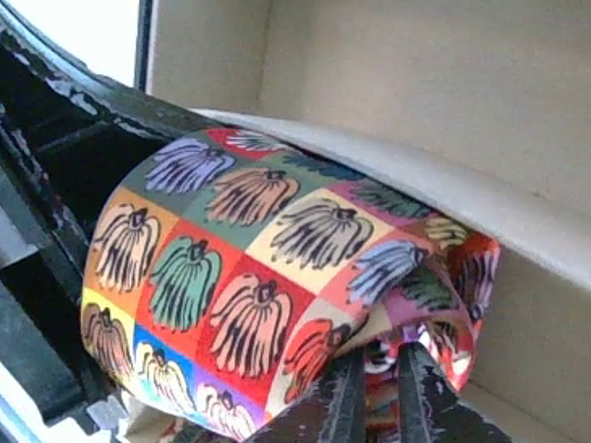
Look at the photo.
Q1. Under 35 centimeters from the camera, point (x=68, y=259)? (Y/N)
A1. Y

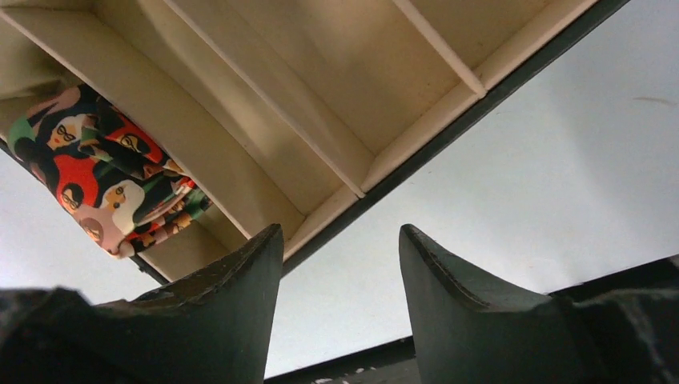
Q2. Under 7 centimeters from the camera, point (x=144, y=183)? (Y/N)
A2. N

